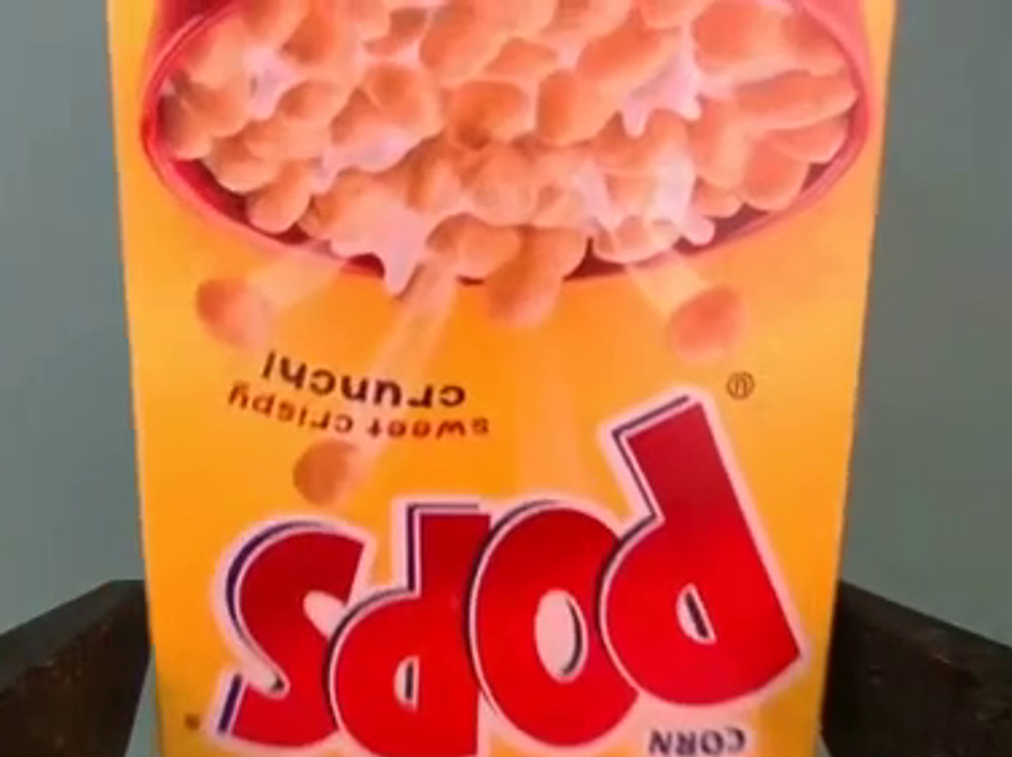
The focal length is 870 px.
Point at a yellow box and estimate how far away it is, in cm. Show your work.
Position in the image: (500, 210)
Endpoints: (143, 483), (844, 483)
Apparent size = 844 − 143 = 701 px
Physical size ≈ 7.2 cm
Depth = focal length × physical size ÷ apparent size = 870 × 7.2 ÷ 701 = 8.9 cm
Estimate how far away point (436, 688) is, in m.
0.094
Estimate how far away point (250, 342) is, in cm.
8.8
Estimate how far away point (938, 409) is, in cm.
15.4
